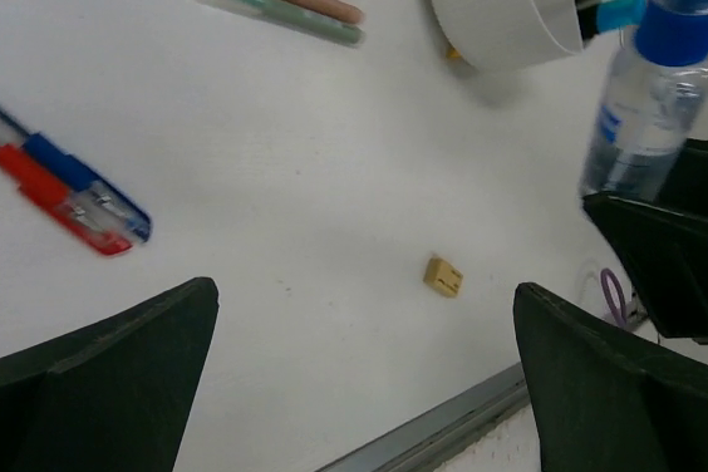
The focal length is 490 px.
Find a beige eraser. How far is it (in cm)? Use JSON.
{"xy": [443, 275], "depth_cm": 39.4}
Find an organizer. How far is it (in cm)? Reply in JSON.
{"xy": [498, 0], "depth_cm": 34.4}
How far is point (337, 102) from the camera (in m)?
0.33
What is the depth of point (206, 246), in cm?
26.6
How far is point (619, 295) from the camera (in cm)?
68.4
